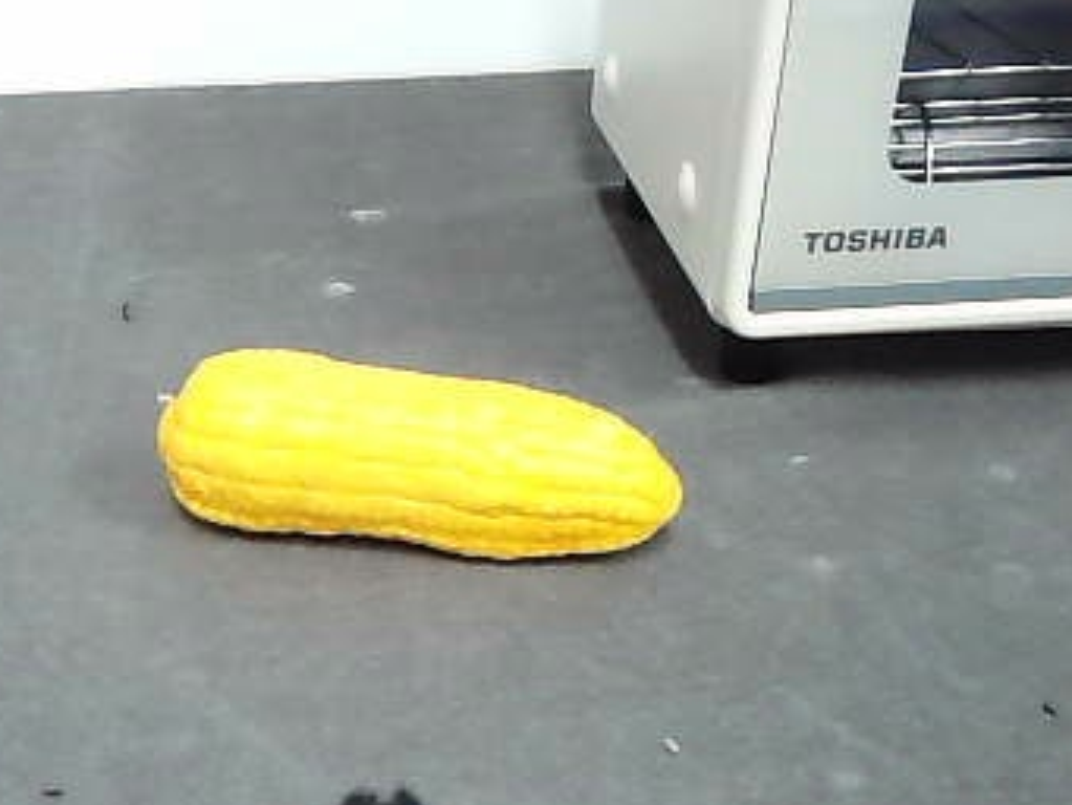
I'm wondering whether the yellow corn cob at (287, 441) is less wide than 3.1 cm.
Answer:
no
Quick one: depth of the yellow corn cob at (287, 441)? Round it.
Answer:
about 36 cm
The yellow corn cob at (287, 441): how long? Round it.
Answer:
about 13 cm
